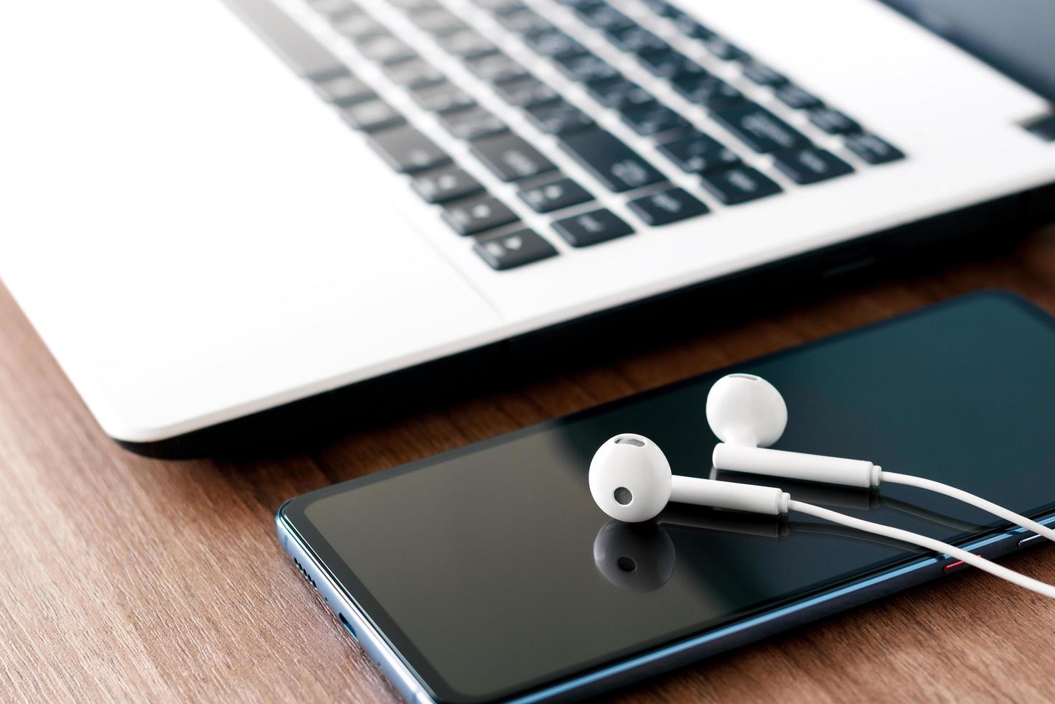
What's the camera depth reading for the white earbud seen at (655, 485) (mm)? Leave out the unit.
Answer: 354
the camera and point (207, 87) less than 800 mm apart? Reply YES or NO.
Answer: YES.
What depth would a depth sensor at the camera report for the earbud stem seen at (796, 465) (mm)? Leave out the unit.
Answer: 369
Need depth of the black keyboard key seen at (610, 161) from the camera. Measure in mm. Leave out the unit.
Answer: 438
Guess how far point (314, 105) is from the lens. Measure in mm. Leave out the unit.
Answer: 466
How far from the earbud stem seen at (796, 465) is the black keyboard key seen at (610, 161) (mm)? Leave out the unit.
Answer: 105
